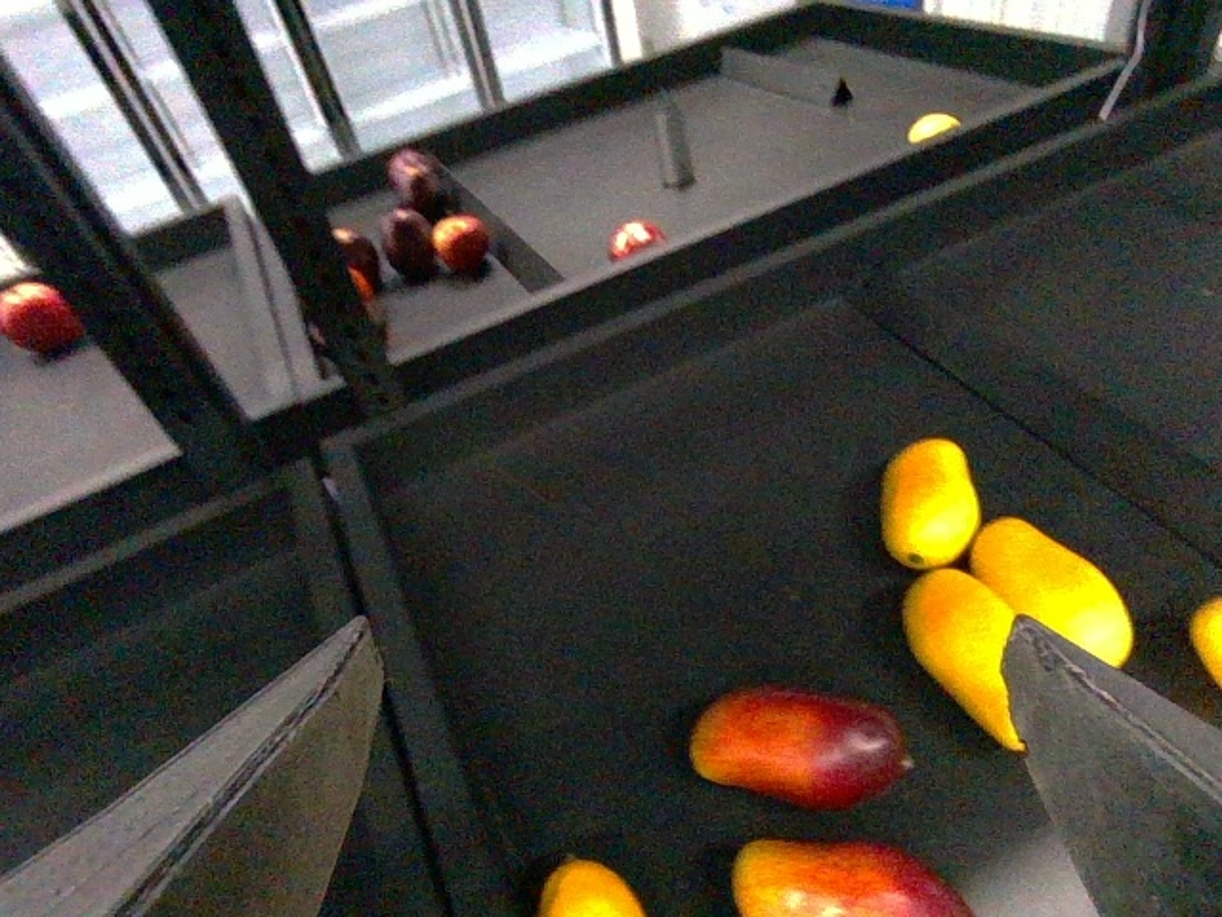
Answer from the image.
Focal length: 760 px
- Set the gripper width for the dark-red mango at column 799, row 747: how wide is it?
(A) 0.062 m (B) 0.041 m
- (A) 0.062 m
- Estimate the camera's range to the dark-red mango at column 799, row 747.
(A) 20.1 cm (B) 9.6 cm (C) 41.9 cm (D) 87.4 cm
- (C) 41.9 cm
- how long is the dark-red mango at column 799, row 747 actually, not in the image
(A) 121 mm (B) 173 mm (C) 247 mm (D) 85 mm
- (A) 121 mm
